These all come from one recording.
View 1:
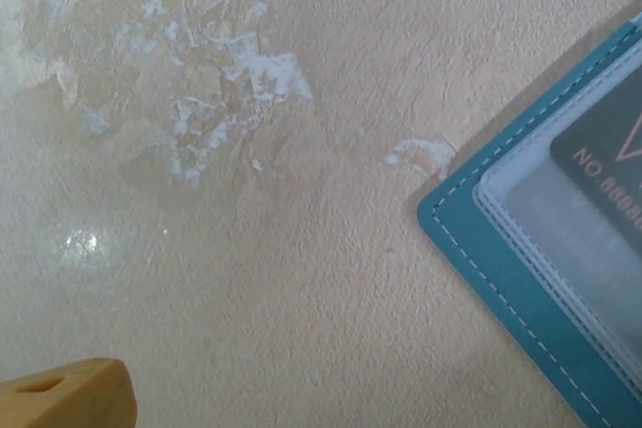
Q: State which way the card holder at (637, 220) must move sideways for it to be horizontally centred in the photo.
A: Left.
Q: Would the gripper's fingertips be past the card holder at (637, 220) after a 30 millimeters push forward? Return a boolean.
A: True
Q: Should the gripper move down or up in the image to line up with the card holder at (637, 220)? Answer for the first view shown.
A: Up.
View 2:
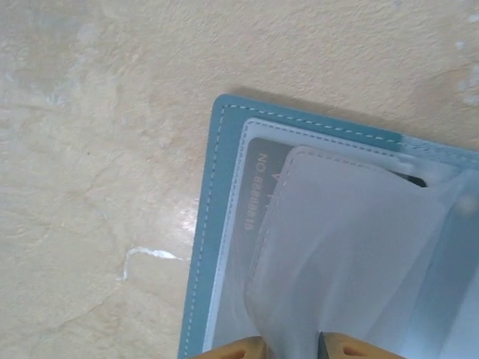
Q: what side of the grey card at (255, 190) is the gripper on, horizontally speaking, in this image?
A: Right.
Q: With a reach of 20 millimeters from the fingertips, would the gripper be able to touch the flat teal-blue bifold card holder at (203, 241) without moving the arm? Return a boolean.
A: False
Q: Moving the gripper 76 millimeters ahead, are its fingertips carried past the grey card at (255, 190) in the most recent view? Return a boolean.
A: True
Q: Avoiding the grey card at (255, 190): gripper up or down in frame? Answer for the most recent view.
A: Down.
